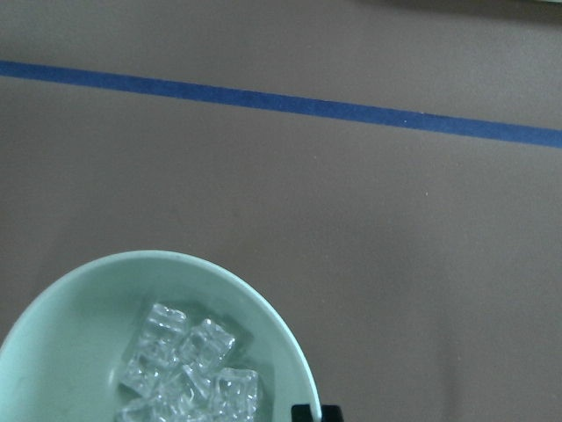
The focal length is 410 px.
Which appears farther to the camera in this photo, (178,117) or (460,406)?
(178,117)

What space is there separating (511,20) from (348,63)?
3.74 inches

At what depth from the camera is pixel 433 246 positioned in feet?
0.70

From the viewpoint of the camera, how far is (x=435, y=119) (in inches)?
8.83

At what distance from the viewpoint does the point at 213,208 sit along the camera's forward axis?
0.23m

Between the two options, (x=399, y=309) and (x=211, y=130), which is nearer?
(x=399, y=309)

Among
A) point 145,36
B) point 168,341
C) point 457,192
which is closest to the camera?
point 168,341

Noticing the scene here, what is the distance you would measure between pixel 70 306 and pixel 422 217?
17.6 centimetres

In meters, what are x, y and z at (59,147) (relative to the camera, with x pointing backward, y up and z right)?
(-0.240, 0.037, -0.132)

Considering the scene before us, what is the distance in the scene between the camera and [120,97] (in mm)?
241

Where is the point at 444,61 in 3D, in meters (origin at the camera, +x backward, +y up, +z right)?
(-0.229, 0.083, 0.092)

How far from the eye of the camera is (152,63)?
24.3 centimetres

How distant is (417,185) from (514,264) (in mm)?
63

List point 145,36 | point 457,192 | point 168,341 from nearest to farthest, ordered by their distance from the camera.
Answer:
point 168,341
point 457,192
point 145,36

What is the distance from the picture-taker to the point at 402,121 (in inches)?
8.88

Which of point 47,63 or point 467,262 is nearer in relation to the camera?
point 467,262

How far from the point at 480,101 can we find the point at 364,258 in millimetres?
108

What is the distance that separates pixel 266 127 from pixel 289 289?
0.09 m

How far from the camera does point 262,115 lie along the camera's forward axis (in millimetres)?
233

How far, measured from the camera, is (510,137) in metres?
0.22

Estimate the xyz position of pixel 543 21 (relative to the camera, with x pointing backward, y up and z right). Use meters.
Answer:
(-0.228, 0.106, 0.147)

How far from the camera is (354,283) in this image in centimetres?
21.5

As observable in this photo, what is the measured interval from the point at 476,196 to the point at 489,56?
0.08 m
